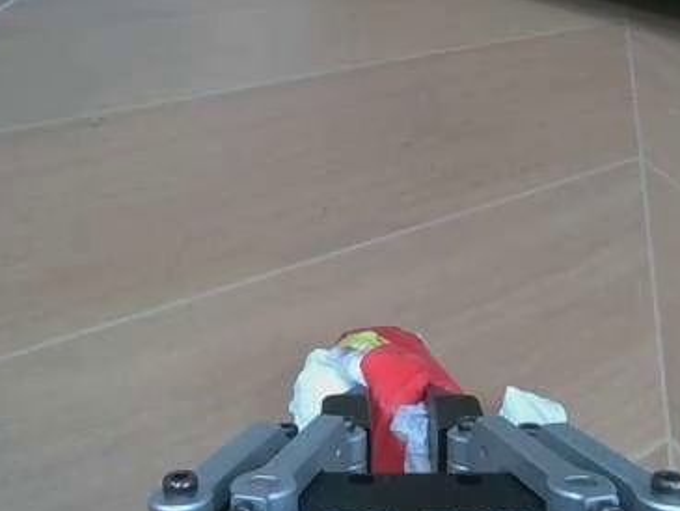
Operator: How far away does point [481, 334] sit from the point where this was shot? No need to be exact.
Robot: 0.31 m.
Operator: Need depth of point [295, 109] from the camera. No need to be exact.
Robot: 0.42 m.
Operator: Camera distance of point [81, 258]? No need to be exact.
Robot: 0.31 m.
